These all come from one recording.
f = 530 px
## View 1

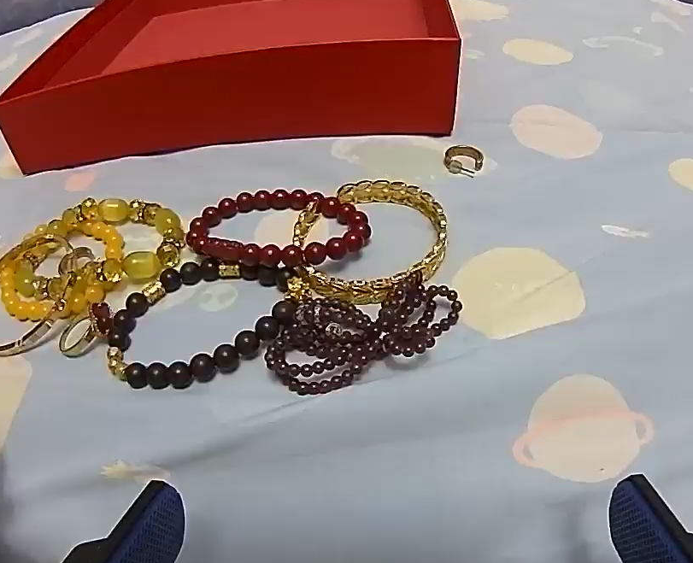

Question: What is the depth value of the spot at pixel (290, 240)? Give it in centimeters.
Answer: 20.5

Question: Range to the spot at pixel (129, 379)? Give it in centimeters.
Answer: 16.2

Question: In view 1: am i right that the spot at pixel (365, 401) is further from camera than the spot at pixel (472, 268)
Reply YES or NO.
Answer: NO

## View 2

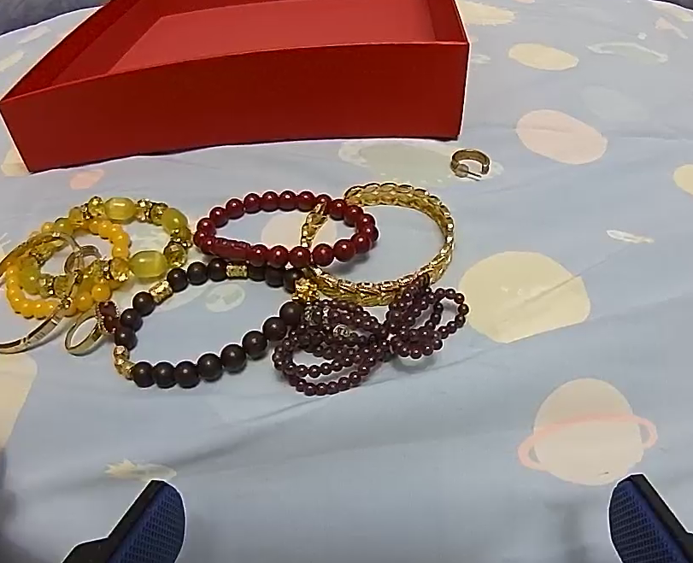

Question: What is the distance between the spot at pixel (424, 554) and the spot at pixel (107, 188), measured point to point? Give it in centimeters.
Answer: 21.7

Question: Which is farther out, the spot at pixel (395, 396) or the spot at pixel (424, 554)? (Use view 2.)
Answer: spot at pixel (395, 396)

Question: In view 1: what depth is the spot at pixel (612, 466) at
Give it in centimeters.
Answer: 12.9

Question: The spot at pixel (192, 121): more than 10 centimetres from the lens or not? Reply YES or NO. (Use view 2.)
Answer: YES

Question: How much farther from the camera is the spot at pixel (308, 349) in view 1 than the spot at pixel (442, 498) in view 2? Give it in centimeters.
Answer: 3.7

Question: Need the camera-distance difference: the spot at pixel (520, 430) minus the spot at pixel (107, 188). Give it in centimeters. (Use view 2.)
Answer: -10.0

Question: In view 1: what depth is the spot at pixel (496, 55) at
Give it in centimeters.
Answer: 31.2

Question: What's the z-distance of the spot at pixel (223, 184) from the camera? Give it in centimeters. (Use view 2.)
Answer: 23.3

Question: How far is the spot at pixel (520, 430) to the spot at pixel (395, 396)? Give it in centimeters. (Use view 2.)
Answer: 3.8

